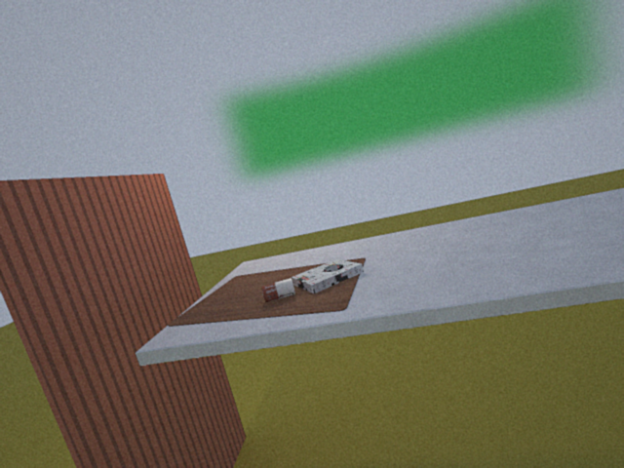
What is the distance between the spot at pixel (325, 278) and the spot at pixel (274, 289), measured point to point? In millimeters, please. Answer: 102
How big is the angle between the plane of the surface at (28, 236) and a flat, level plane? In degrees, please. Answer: 90
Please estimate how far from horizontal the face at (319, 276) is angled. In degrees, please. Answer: 3
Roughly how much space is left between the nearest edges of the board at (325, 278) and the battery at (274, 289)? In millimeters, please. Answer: 17
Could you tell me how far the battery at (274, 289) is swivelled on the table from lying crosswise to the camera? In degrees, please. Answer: 10
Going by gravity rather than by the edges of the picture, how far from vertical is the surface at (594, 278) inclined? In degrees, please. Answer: 89
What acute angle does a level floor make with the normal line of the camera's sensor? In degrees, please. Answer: 10
